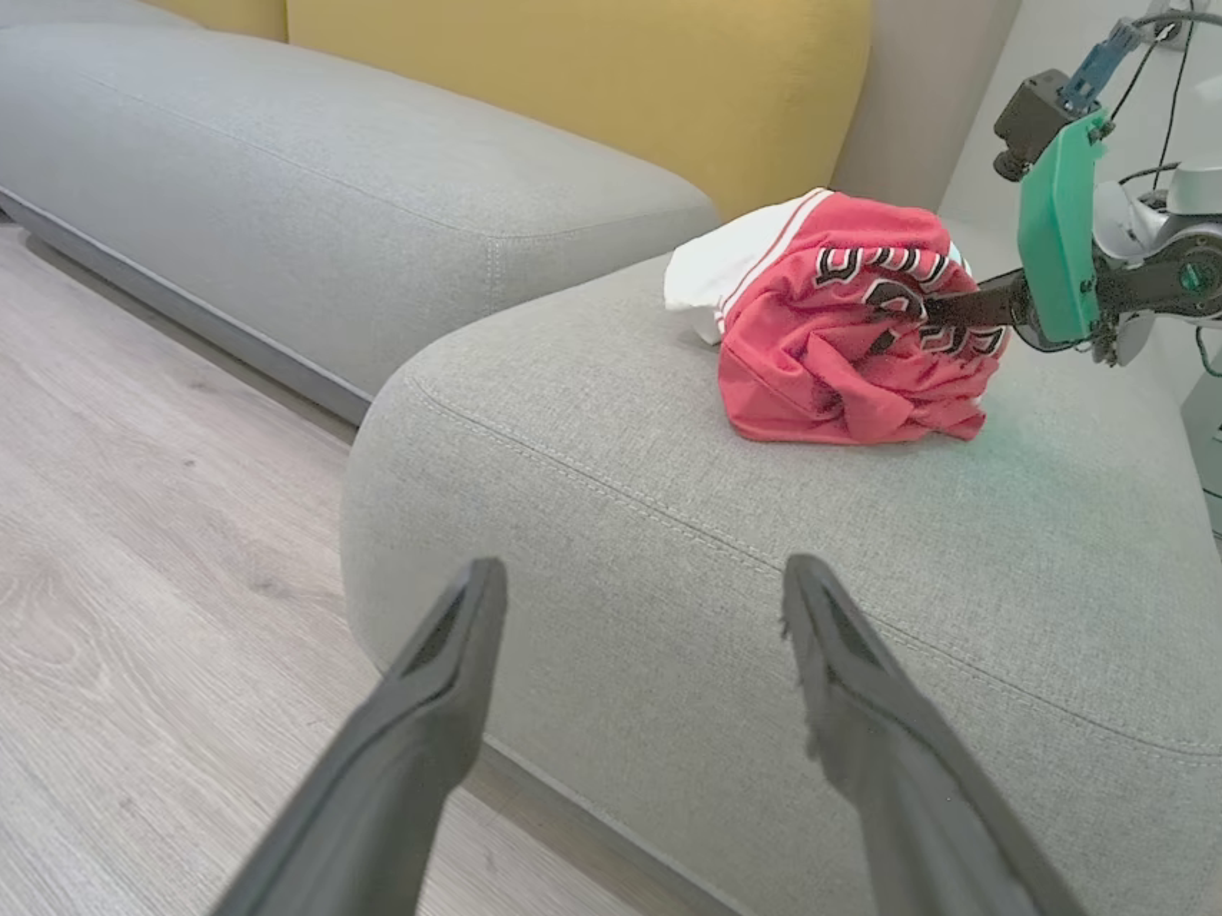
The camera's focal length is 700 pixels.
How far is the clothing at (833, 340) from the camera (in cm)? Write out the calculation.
Real size ≈ 14.7 cm
Opposite edges: (833, 192), (833, 442)
Apparent size = 442 − 192 = 250 px
Distance = focal length × real size / apparent size = 700 × 14.7 / 250 = 41.2 cm
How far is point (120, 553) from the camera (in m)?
0.702
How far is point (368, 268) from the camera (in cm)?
75.5
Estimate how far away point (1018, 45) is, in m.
1.266
